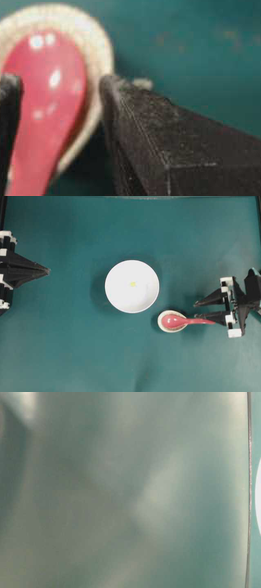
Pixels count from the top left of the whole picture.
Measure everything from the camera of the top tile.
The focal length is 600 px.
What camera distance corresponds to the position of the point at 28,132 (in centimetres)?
23.6

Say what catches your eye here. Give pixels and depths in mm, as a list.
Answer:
- small beige dish (89,39): 255 mm
- spoon (42,94): 249 mm

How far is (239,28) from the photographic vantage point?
0.289 metres

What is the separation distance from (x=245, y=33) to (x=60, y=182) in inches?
4.42

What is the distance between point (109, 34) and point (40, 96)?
0.061 metres

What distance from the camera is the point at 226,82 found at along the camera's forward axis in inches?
10.65

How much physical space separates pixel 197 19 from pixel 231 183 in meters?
0.213

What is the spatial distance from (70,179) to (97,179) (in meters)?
0.011

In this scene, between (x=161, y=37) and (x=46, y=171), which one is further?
(x=161, y=37)

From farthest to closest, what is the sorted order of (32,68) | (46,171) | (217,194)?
(32,68) > (46,171) > (217,194)

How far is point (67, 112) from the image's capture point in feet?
0.781

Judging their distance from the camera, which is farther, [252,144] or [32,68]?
[32,68]

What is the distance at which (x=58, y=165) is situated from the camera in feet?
0.733

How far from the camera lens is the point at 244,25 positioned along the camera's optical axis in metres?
0.290

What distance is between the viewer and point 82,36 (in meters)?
0.257

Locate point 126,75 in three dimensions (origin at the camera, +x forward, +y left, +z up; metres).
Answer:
(0.277, 0.002, 0.010)

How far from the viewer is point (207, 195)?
0.283 feet

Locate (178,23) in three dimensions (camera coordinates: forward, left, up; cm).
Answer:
(29.5, -2.4, 3.6)
